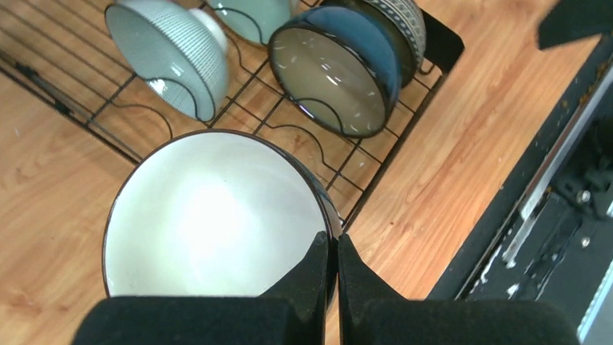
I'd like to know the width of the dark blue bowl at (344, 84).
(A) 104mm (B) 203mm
(A)
